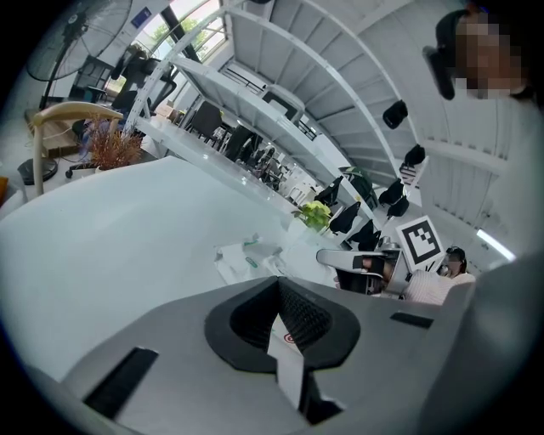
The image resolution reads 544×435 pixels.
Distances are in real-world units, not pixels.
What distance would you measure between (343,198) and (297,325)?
116.0cm

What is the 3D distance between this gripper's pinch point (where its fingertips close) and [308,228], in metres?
0.30

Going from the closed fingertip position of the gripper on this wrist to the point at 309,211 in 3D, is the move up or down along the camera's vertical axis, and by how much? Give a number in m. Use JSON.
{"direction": "up", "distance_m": 0.068}

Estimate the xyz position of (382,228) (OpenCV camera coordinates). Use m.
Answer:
(1.008, 0.117, 0.981)

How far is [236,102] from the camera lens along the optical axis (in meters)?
0.62

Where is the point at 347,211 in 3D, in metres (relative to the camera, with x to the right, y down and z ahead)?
(0.473, -0.023, 0.768)

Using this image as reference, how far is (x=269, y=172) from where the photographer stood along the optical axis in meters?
2.83

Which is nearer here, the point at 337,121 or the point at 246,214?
the point at 246,214

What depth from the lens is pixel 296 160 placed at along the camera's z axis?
1099mm

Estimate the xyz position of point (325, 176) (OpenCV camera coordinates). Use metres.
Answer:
(0.378, -0.293, 0.898)

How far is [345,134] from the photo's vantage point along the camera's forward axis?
906mm

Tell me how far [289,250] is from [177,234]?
0.875 feet

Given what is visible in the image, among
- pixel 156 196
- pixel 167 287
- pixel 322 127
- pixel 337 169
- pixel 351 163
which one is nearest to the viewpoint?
pixel 167 287

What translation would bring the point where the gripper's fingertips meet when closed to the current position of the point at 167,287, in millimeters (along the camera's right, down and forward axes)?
(-111, 16, -18)

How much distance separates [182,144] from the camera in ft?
1.61

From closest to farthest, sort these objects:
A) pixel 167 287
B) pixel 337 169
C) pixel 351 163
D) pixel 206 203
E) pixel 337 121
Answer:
pixel 167 287
pixel 206 203
pixel 337 169
pixel 337 121
pixel 351 163

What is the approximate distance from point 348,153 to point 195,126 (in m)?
1.96

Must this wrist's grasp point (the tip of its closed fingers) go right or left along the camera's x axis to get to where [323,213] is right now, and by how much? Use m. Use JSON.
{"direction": "right", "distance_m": 0.153}

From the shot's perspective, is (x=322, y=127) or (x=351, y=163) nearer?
(x=322, y=127)

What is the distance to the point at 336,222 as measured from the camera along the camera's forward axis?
79.2 centimetres

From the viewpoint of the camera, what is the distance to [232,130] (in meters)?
1.85

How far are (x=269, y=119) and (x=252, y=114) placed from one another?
11.40 inches

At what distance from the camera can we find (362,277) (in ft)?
0.55

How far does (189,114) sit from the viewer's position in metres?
0.81

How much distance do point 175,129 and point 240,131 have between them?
1.37 m

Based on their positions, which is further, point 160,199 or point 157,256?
point 160,199

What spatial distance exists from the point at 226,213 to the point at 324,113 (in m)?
1.12
